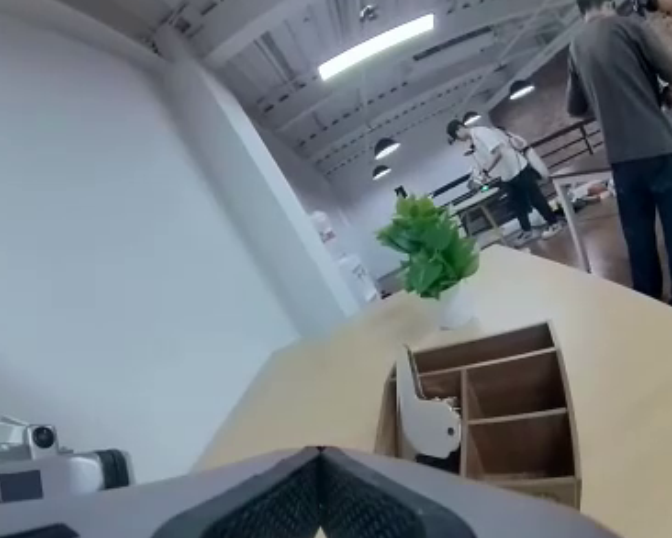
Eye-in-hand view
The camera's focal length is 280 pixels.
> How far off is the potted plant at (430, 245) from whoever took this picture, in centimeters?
about 51.2 cm
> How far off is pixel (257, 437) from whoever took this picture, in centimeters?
about 54.1 cm
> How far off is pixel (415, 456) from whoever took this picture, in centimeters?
about 24.5 cm
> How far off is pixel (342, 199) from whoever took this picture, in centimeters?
about 527.5 cm
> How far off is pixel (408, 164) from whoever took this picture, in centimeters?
about 529.2 cm
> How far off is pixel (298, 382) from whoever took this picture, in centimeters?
about 72.9 cm
